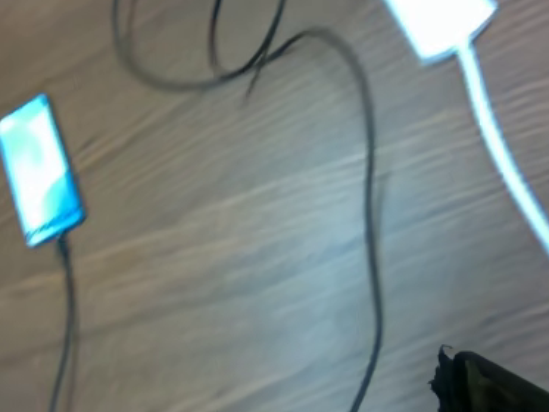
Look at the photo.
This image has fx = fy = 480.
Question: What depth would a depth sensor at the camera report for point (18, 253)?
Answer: 50.2 centimeters

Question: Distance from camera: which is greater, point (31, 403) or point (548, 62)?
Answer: Point (31, 403)

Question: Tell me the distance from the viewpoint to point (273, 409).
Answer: 42.0 centimeters

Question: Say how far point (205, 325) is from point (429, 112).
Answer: 27.3 centimeters

